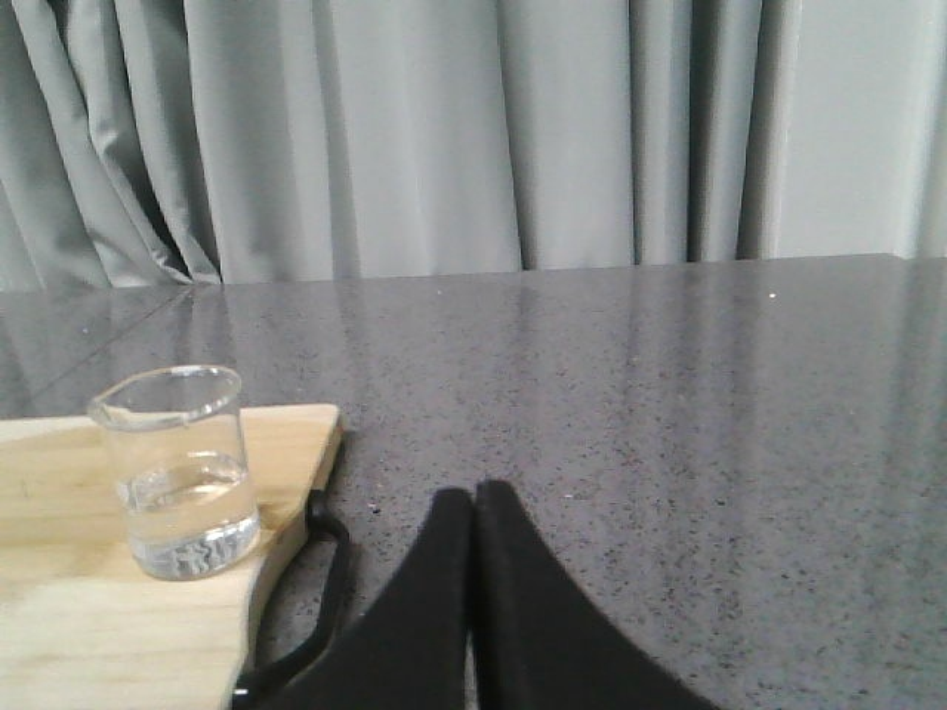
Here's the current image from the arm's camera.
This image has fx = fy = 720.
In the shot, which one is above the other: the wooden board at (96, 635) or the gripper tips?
The gripper tips appear above the wooden board at (96, 635) in the shot.
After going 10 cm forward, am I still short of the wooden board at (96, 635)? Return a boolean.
false
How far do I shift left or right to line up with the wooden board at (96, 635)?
Roughly 12 cm left for the wooden board at (96, 635).
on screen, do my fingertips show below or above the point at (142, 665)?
The fingertips appear above the point at (142, 665) in the photo.
